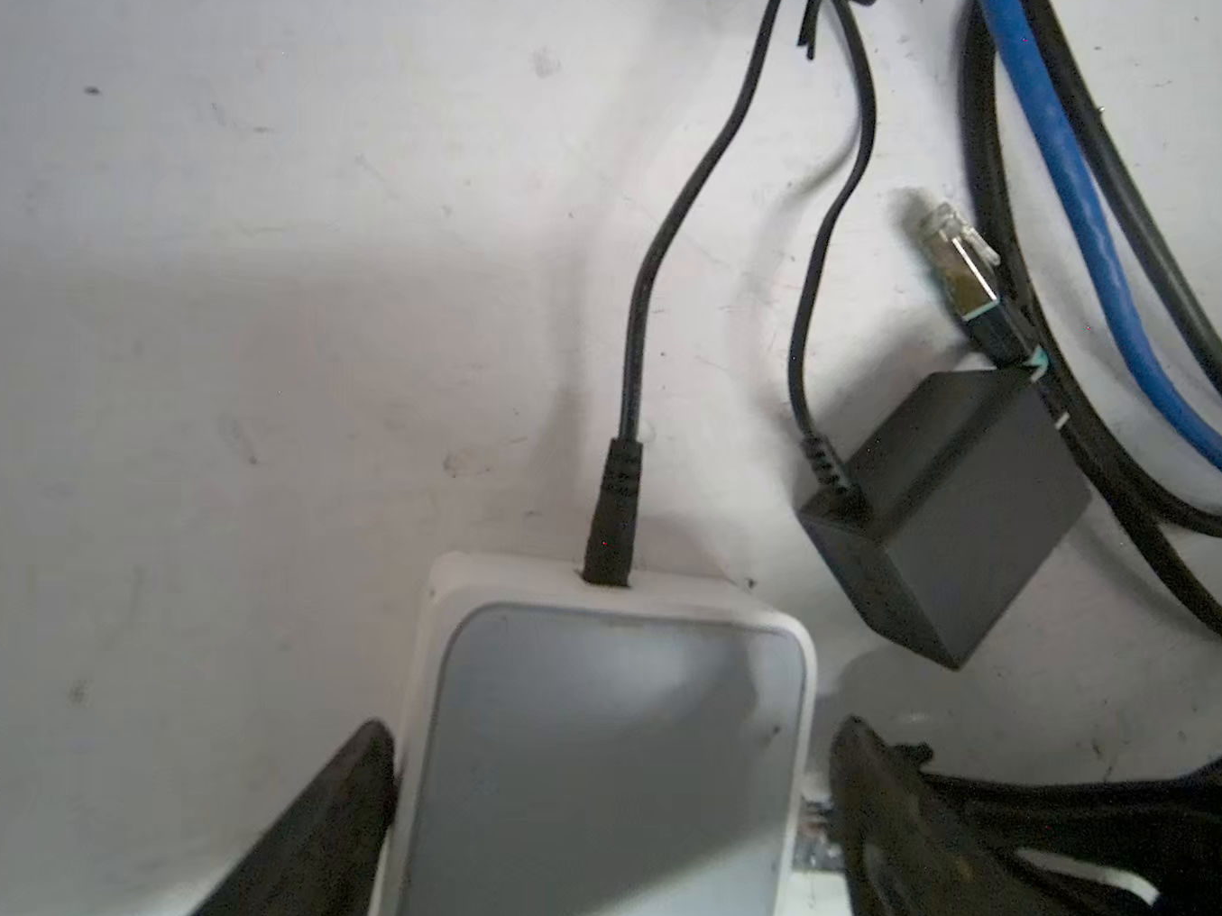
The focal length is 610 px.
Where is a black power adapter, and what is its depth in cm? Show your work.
Position in the image: (971, 497)
Opposite edges: (857, 610), (1048, 413)
Apparent size = √((1048 - 857)² + (610 - 413)²) = 274 px
Real size ≈ 5.4 cm
Distance = focal length × real size / apparent size = 610 × 5.4 / 274 = 12.0 cm
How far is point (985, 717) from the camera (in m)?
0.153
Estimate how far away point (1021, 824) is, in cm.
12.4
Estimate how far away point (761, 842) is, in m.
0.102
